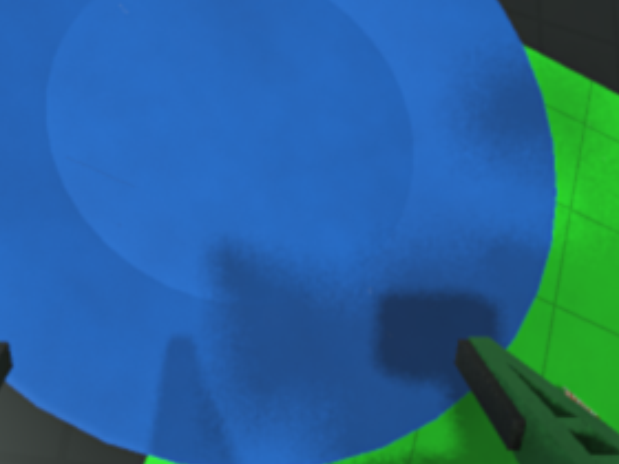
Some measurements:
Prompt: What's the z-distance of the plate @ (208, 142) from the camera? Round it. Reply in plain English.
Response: The distance between the lens and the plate @ (208, 142) is 0.23 m.

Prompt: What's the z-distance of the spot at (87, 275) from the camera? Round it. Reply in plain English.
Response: The distance between the lens and the spot at (87, 275) is 0.19 m.

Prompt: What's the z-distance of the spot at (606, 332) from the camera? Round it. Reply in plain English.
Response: The distance between the lens and the spot at (606, 332) is 0.28 m.

